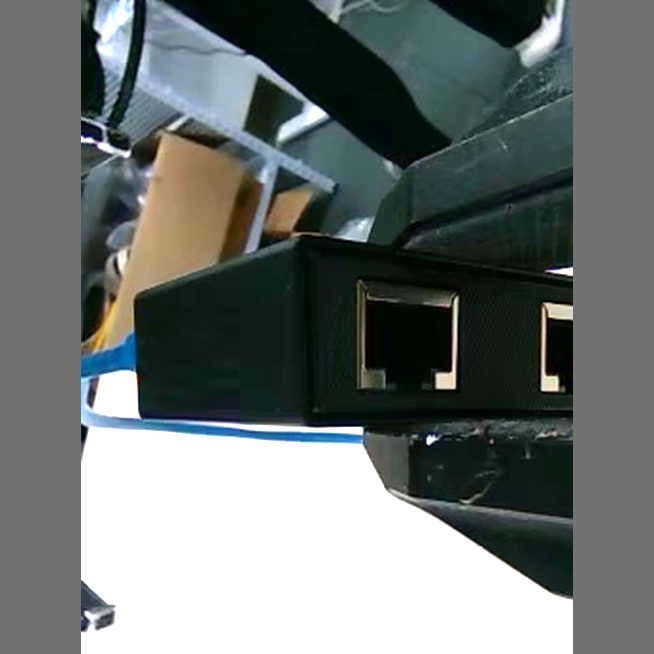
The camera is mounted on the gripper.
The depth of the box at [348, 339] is 7.9cm.
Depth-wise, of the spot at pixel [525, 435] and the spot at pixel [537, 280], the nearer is the spot at pixel [525, 435].
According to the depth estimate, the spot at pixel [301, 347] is 7.6cm from the camera.
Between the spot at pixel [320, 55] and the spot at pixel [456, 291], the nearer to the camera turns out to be the spot at pixel [456, 291].
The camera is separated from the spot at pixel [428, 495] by 7.3cm.
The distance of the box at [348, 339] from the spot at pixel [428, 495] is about 1.8cm.
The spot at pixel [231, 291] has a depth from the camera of 8.8cm.
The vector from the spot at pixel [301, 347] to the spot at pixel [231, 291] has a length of 1.5cm.
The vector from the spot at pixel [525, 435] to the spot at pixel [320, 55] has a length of 129.6cm.
